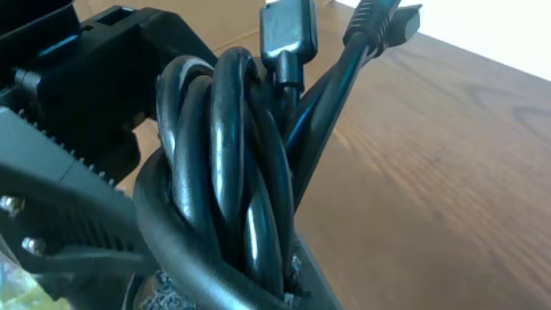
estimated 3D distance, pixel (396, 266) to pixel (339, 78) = 470 millimeters
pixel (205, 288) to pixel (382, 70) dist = 848 millimeters
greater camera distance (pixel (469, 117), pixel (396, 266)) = Pixel (469, 117)
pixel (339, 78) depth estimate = 110 millimeters
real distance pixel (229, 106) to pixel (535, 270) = 535 millimeters
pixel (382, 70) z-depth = 860 millimeters
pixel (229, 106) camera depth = 79 millimeters
